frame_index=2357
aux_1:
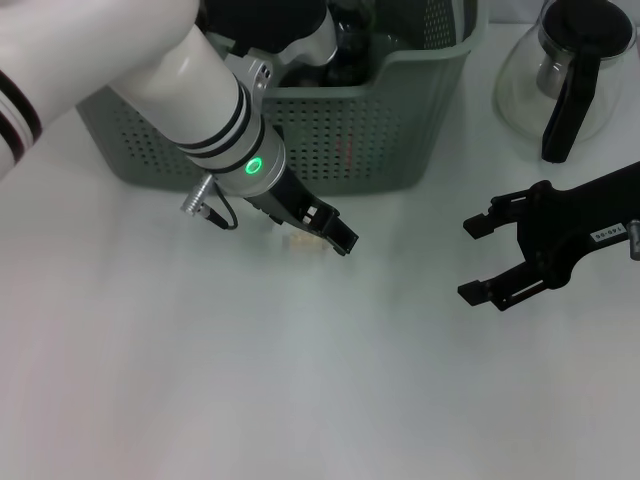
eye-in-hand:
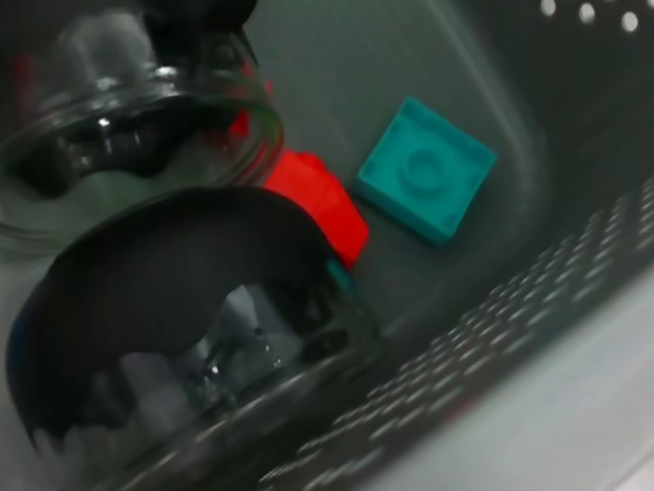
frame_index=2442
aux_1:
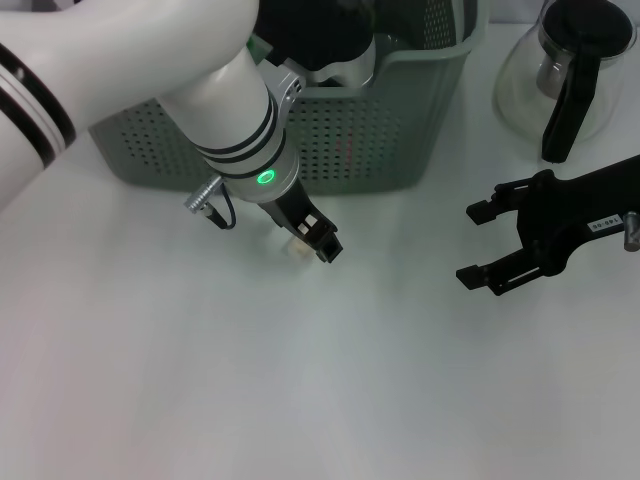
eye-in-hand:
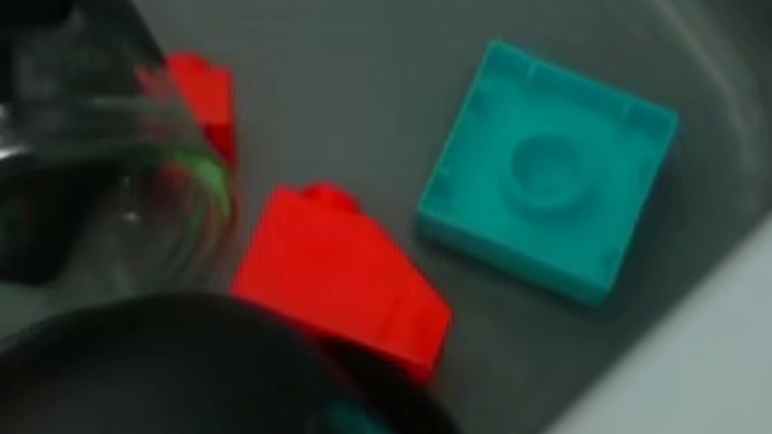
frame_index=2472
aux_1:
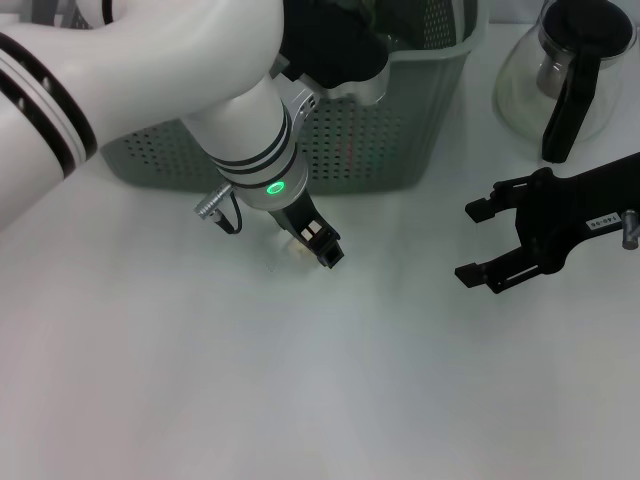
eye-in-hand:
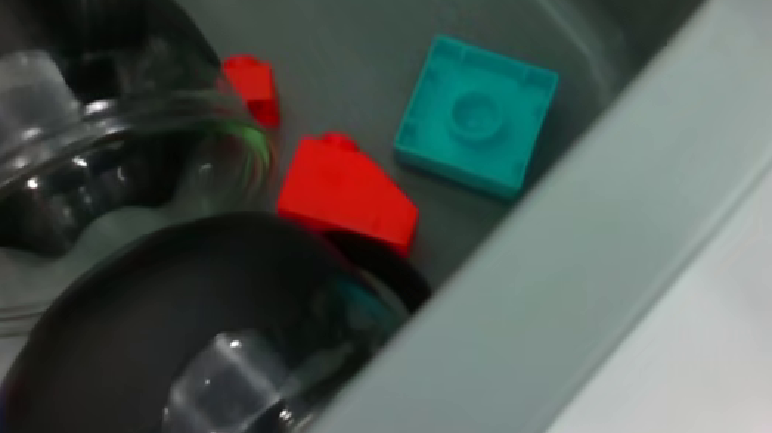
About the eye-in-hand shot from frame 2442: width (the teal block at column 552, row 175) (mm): 32
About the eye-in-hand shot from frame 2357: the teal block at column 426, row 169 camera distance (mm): 233
